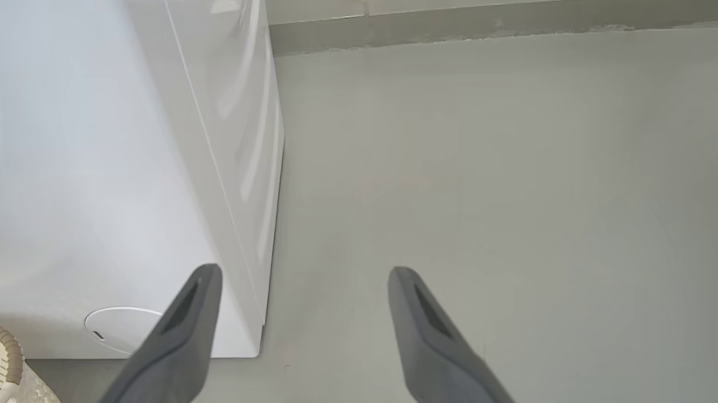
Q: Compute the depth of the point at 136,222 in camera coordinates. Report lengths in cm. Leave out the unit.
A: 27.3
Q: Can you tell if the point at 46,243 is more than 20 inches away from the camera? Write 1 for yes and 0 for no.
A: 0
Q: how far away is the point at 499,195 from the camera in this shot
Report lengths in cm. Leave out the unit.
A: 59.8
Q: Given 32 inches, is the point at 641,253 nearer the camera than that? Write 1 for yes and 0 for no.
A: 1
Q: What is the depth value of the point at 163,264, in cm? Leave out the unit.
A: 30.8
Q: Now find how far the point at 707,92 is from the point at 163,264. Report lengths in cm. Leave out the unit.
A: 86.1
